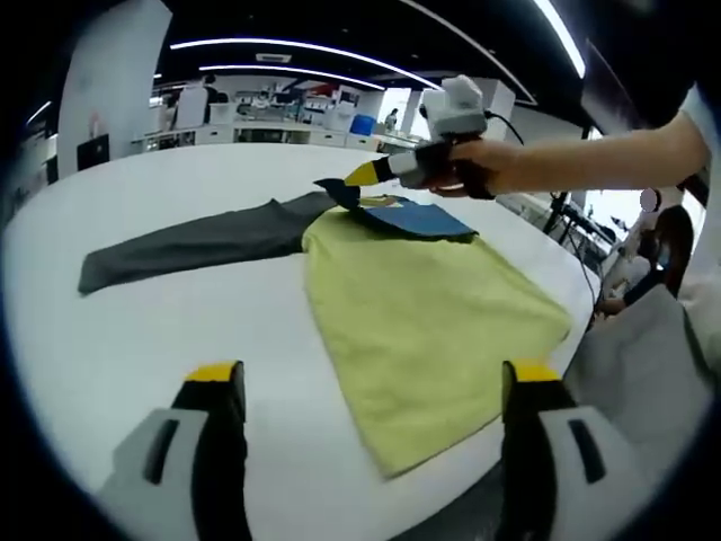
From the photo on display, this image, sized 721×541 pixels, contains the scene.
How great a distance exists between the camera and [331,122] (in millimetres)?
2264

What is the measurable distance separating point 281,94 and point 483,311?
698.7 centimetres

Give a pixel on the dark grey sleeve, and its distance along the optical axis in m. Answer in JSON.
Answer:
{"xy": [192, 242], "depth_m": 0.224}

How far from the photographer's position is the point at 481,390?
0.162 m

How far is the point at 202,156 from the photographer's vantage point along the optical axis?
599mm

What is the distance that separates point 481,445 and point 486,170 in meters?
0.272

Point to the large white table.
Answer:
(169, 338)

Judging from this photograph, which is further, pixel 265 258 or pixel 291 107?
pixel 291 107

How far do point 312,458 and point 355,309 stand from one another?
5.23 inches

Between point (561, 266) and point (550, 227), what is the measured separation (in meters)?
0.568

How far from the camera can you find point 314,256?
0.843ft

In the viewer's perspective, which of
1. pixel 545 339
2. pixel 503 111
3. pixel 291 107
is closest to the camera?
pixel 545 339

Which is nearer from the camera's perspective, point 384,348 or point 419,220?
point 384,348

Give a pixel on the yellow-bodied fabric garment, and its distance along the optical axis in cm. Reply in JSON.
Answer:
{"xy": [434, 316], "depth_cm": 22.7}

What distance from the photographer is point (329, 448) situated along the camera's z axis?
109 mm

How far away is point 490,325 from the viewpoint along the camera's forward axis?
0.234 meters

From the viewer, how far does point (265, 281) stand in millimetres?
217

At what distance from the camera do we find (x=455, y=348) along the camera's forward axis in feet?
0.646

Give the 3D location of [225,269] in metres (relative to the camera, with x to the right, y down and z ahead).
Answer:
(-0.151, 0.006, 0.214)

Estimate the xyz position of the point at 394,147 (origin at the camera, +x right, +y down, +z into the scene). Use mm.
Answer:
(349, -1706, 3164)
